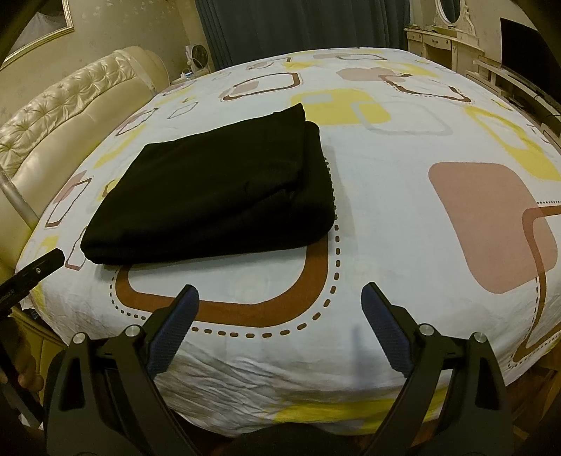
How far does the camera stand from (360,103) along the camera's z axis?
346mm

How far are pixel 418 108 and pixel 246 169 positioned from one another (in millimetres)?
360

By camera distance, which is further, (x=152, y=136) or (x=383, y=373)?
(x=152, y=136)

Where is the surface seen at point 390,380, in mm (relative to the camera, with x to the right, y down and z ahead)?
(71, 99, 99)

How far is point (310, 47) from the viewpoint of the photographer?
2.046 meters

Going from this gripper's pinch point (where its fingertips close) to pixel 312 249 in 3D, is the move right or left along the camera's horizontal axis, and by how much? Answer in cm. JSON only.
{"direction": "right", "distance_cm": 2.5}

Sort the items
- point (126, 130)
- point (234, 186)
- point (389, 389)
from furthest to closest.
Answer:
1. point (126, 130)
2. point (234, 186)
3. point (389, 389)

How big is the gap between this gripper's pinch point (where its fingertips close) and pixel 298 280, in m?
0.035

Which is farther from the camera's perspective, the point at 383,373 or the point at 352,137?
the point at 352,137

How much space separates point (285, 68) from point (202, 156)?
75.6 cm

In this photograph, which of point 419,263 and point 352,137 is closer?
point 419,263

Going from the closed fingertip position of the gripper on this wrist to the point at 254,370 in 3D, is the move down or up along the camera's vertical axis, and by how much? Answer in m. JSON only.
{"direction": "down", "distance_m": 0.063}

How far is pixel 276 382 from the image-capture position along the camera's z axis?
0.118 meters

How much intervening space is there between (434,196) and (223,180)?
21.1 centimetres

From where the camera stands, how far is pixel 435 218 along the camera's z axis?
0.543 feet

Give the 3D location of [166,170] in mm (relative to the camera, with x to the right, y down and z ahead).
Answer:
(-140, -68, 231)

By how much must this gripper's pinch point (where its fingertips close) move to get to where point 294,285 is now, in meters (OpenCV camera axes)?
(0.009, 0.008, 0.030)

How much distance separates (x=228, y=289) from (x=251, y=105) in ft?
1.428

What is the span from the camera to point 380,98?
1.153ft

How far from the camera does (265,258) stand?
18.0 cm

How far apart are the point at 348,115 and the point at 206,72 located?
7.096 feet

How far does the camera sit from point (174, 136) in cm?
43.6

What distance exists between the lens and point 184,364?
0.133 metres

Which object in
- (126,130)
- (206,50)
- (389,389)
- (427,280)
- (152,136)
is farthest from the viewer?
(206,50)

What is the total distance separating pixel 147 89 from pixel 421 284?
1.832m

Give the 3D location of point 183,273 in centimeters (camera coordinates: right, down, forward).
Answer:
(-9.2, 4.4, 18.6)

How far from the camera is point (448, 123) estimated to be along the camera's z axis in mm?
259
